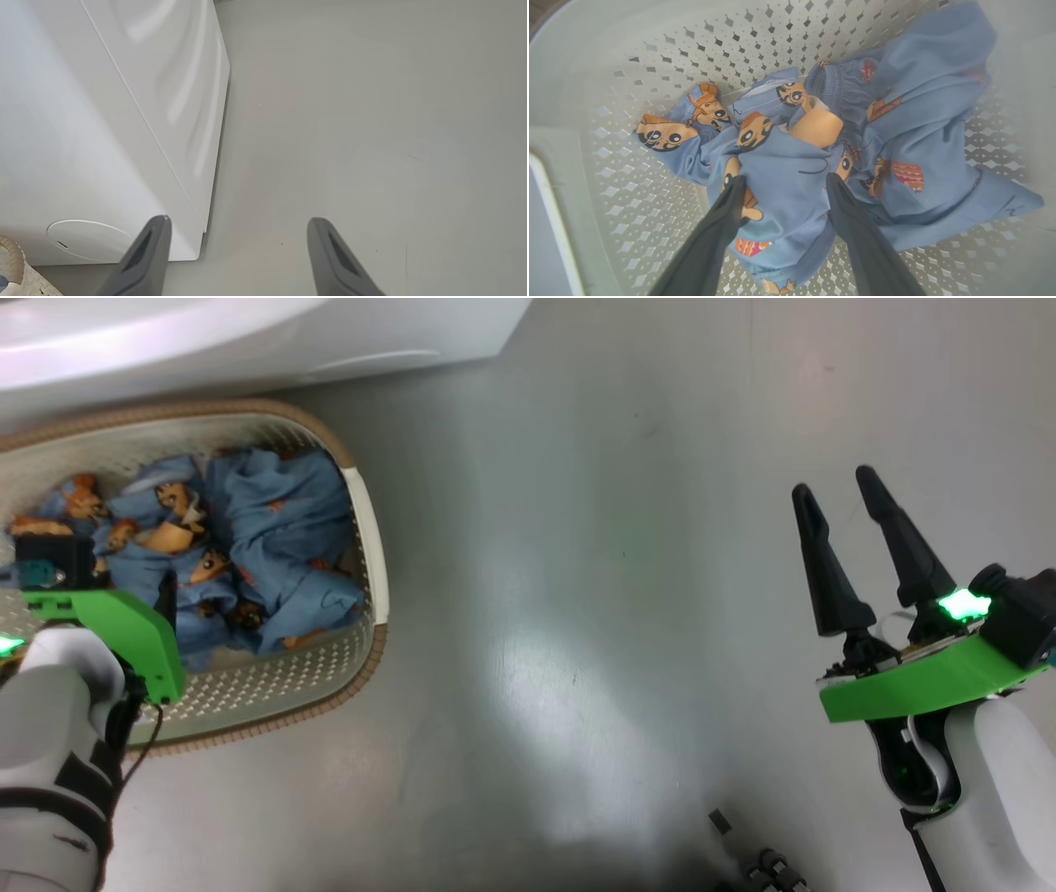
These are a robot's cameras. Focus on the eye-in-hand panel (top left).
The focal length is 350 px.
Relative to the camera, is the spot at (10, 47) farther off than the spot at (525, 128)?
no
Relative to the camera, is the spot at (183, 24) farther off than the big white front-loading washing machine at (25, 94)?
yes
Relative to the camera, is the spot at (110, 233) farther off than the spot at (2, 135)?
yes
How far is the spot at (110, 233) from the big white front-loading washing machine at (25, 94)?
18.6 centimeters
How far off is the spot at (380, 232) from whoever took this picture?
41.0 centimeters
